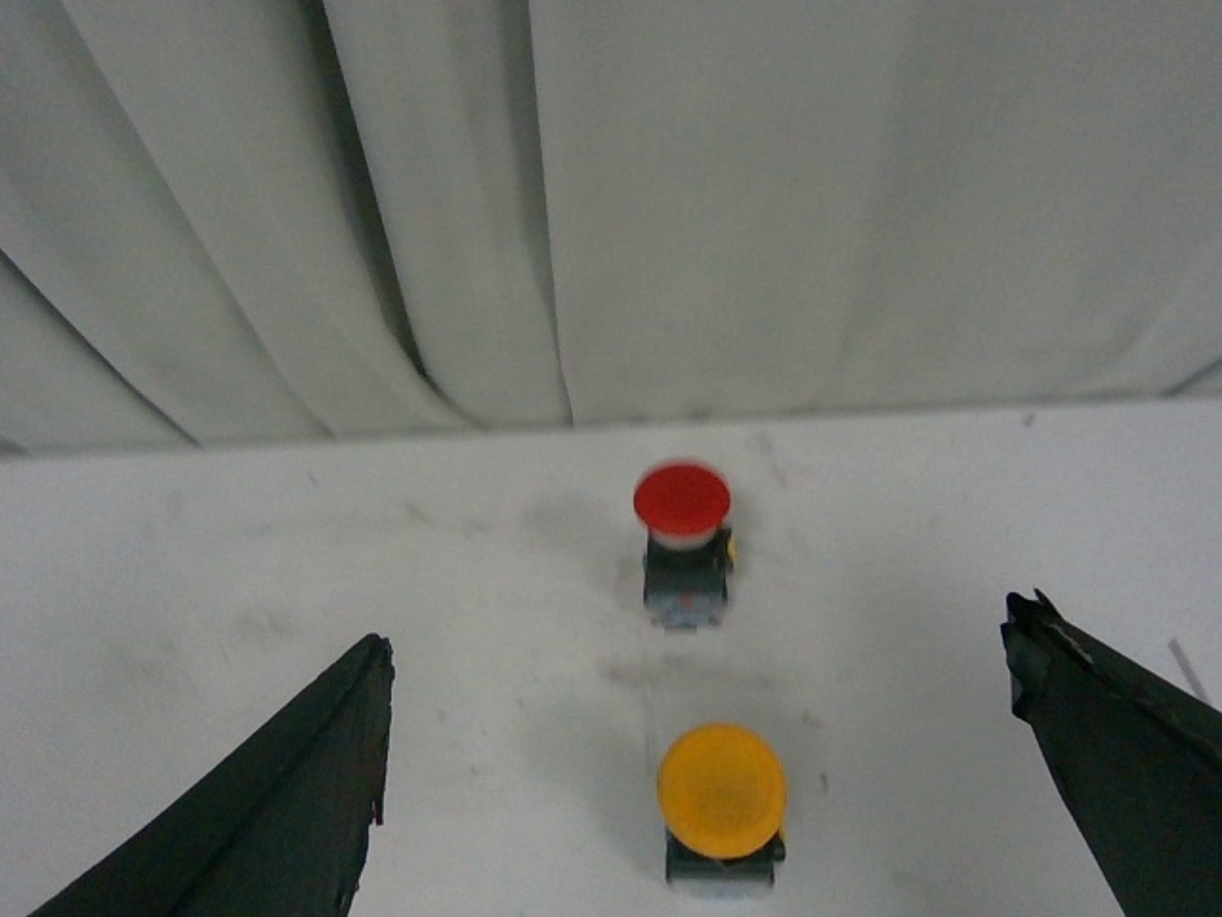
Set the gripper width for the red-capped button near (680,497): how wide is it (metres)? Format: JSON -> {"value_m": 0.037}
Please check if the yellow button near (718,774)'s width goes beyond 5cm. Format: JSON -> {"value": false}
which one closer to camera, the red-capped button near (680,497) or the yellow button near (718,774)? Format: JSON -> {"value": "yellow button"}
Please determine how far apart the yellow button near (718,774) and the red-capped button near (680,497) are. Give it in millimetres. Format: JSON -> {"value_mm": 108}
